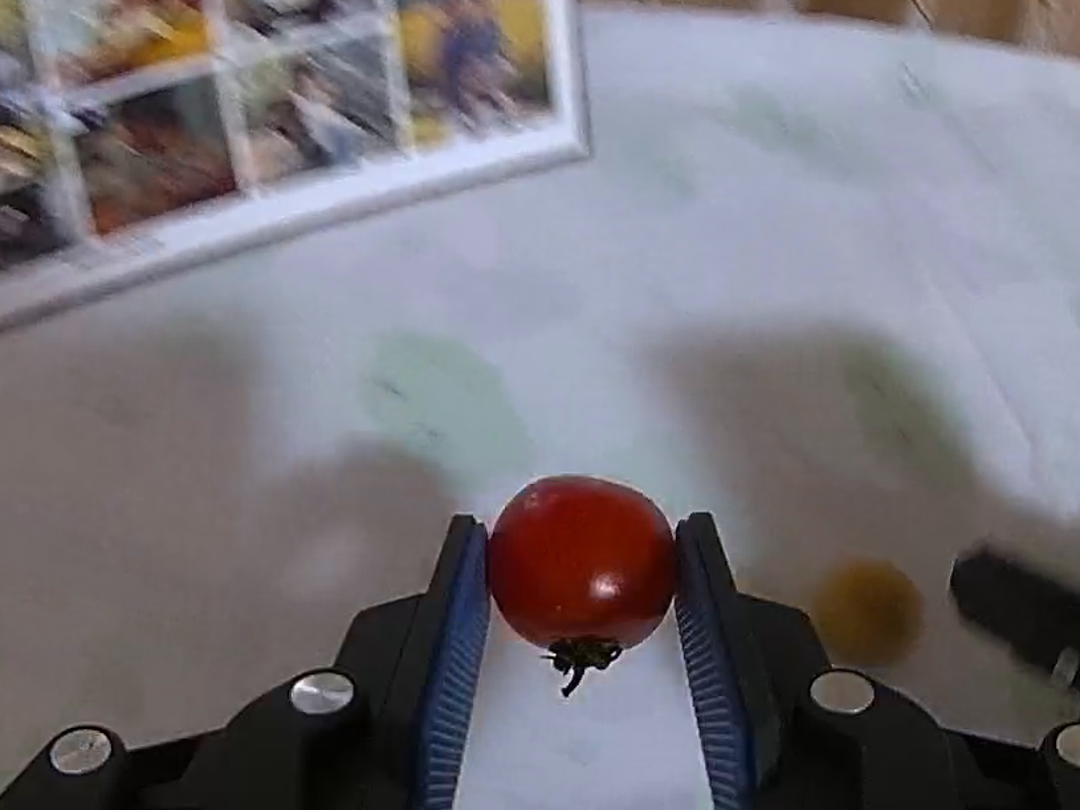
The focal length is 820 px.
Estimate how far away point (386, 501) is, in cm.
21.9
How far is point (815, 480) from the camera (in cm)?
23.4
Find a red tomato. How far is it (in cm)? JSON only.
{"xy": [581, 557], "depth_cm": 11.5}
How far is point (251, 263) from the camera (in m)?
0.289
